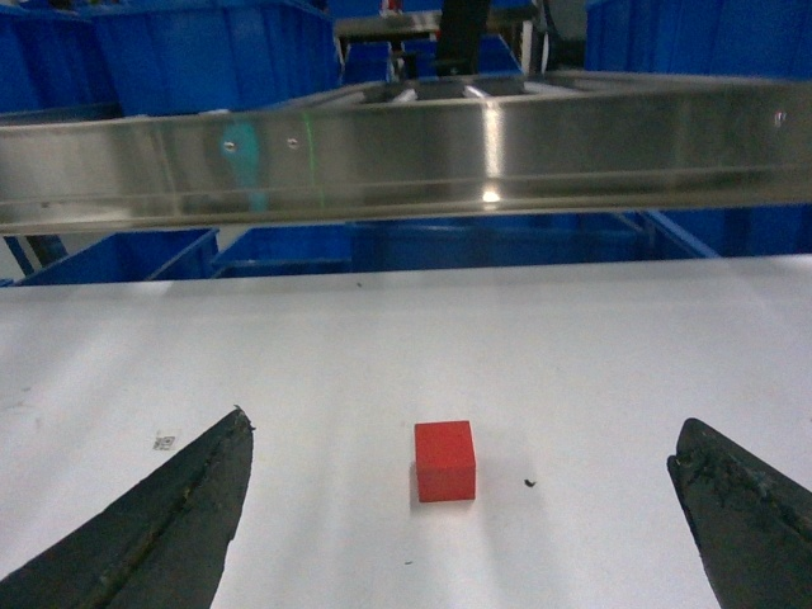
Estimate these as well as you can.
**Estimate the camera's range to the magnetic block. (in m) Return JSON.**
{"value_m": 0.300}

**Estimate the camera's range to the white tabletop. (in m) Return JSON.**
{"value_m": 0.457}

**Grasp planning: width of the magnetic block, in m? Return JSON.**
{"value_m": 0.036}

